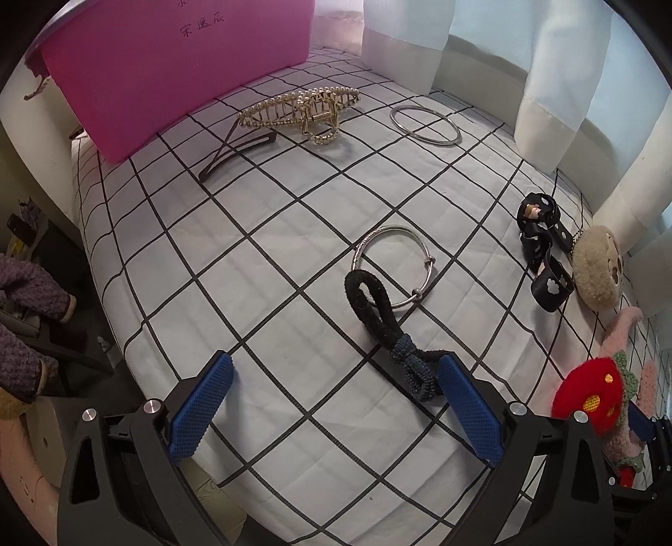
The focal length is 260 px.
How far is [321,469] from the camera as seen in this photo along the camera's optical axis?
9.4 cm

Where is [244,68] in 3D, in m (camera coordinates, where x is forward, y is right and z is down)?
(0.208, -0.106, -0.245)

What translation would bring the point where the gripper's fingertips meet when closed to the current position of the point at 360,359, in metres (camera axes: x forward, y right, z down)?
(-0.013, 0.012, 0.002)

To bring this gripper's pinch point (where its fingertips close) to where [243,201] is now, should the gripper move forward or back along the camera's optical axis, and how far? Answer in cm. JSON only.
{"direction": "forward", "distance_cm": 2.2}

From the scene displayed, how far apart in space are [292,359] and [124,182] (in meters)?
0.22

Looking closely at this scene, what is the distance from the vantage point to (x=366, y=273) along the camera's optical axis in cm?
11.6

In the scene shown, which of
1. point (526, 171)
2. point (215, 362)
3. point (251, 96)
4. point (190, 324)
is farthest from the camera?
point (251, 96)

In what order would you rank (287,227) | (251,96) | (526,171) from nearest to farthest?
1. (287,227)
2. (526,171)
3. (251,96)

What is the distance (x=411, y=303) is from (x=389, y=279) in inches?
0.69

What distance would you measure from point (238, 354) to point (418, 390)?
0.09 metres

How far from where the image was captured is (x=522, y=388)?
0.11m

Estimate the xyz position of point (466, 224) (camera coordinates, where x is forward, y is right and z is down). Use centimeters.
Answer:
(15.4, 8.7, -3.7)

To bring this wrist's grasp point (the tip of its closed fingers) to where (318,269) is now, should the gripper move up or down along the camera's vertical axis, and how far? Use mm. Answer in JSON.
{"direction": "up", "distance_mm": 41}

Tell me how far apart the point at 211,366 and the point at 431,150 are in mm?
218

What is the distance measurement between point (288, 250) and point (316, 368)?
6.5 centimetres

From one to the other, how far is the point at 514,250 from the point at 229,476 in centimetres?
21.9

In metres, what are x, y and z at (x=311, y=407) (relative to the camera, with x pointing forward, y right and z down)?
(0.107, -0.011, 0.057)

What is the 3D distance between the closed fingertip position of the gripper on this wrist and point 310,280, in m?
0.04

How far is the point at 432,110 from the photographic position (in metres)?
0.22

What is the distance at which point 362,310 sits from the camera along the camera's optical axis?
11.3cm

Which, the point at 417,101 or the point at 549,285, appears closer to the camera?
the point at 549,285

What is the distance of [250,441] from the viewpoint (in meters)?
0.10

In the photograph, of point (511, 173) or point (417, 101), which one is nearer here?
point (511, 173)

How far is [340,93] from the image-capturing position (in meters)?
0.18

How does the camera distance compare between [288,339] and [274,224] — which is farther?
[274,224]

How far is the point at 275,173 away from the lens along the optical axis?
164 millimetres

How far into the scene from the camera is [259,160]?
170mm
